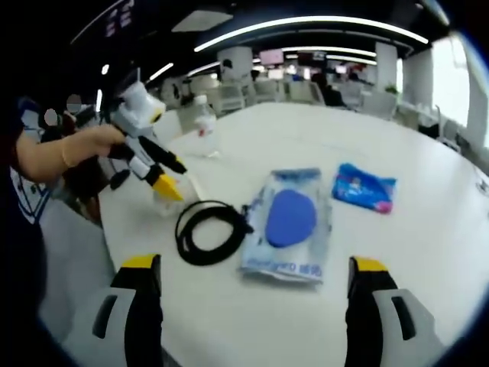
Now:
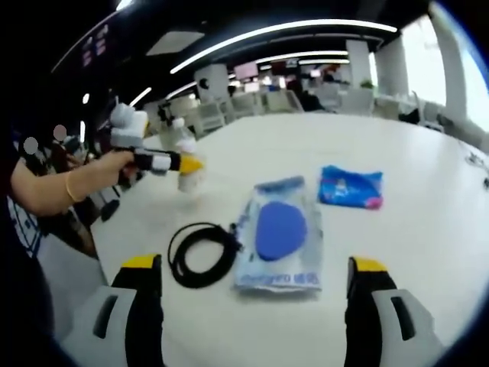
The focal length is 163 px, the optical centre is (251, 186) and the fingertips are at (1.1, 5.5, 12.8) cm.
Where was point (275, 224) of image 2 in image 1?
[287, 212]
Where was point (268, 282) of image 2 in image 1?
[273, 268]
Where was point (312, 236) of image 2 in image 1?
[321, 229]
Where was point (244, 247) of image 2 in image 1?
[254, 230]
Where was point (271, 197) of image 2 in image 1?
[286, 185]
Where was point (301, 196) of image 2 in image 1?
[316, 189]
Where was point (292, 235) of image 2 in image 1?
[302, 225]
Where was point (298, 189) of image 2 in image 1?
[313, 181]
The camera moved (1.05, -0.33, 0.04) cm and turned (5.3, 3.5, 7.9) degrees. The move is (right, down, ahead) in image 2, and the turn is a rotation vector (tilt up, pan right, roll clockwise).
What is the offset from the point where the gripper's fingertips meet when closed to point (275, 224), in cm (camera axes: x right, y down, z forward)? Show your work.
Same point in image 1: (287, 212)
Lens distortion: small
Without the rotation = (287, 212) rotated by (-5.3, -3.5, -7.9) degrees = (282, 223)
Parallax in x = 282 − 275 = 7 px, too small to triangulate
Depth ≈ 24.1 cm
Right of the camera ≈ 3.6 cm
Down from the camera ≈ 5.8 cm
Offset = (right, down, depth) − fingertips = (3.6, 5.8, 24.1) − (1.1, 5.5, 12.8) = (2.5, 0.3, 11.3) cm
Would closing now pinch that exact spot? no
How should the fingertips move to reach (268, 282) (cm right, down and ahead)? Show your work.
Same point in image 1: (273, 268)
Lens distortion: too large to triangulate
Depth ≈ 15.5 cm
Right of the camera ≈ 1.9 cm
Down from the camera ≈ 10.5 cm
Offset = (right, down, depth) − fingertips = (1.9, 10.5, 15.5) − (1.1, 5.5, 12.8) = (0.8, 5.0, 2.7) cm
Would closing now pinch that exact spot? no
